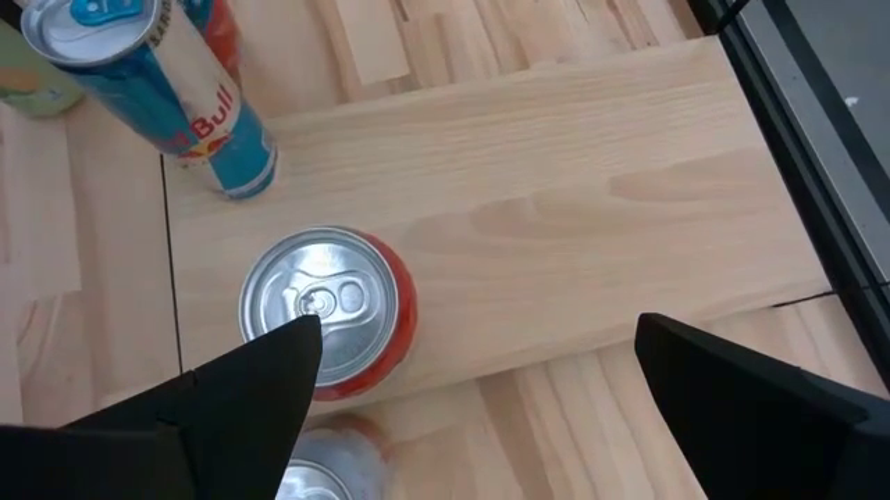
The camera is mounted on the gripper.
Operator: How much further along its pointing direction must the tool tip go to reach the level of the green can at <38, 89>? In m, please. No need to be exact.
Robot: Around 0.25 metres to go.
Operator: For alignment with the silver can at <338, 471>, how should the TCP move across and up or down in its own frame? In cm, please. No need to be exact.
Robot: To line the gripper up with the silver can at <338, 471> in its own frame, it should move 5 centimetres to the left and 9 centimetres down.
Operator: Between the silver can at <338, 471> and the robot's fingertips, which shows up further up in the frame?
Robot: In the frame, the robot's fingertips appear further up.
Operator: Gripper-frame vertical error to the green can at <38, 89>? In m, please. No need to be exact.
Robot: The up/down offset of the green can at <38, 89> from the tool axis, in the gripper frame, is 0.05 metres up.
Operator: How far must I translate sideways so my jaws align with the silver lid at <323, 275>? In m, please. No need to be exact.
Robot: Should be 0.05 metres to the left.
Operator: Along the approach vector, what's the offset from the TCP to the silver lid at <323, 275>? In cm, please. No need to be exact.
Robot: Something like 5 centimetres.
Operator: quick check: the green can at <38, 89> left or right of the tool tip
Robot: It's left for the green can at <38, 89>.
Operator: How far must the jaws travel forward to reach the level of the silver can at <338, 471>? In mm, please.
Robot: 46 millimetres along the approach axis.
